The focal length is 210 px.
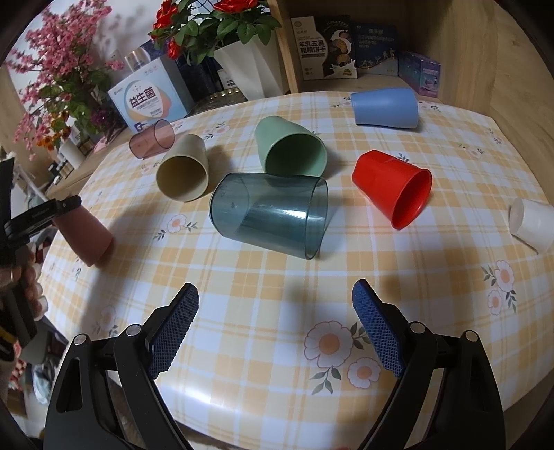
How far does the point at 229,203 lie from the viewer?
17.6 cm

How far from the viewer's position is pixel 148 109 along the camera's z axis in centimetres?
55.2

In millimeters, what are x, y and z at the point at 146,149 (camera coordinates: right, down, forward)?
(-276, -177, 385)

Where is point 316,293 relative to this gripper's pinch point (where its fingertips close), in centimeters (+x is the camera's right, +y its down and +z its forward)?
(3.5, 1.8, 4.5)

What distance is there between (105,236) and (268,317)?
27.6 cm

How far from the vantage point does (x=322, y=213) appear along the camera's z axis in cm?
20.2

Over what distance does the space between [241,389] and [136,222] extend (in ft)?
0.917

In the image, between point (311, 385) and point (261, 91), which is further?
point (261, 91)

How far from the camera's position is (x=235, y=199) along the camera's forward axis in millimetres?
175

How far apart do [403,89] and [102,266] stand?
54.1 cm

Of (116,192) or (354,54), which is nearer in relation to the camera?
(116,192)

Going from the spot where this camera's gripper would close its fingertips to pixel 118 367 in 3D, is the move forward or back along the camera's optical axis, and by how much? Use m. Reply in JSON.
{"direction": "back", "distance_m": 0.084}

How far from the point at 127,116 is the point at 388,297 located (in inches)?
35.14

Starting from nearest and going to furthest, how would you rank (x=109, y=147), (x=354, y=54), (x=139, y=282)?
(x=139, y=282) < (x=354, y=54) < (x=109, y=147)

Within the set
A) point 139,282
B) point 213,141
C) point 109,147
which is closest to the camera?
point 139,282

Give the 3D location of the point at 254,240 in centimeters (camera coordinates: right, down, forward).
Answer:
(-1.6, 0.9, 18.7)

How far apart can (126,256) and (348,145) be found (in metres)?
0.354

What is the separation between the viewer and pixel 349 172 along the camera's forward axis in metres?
0.246

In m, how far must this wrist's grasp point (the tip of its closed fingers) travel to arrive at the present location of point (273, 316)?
0.056

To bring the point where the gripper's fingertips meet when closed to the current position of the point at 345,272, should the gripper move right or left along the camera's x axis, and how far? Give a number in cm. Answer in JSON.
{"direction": "right", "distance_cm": 6.2}

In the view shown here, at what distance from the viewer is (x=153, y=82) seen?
0.469 meters

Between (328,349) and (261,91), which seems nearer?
(328,349)

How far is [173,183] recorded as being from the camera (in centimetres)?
27.2

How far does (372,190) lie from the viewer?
7.20 inches

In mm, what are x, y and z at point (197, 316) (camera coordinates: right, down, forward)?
(-72, 82, 184)

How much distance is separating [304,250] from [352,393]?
123 mm

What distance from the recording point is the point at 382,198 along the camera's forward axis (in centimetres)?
17.2
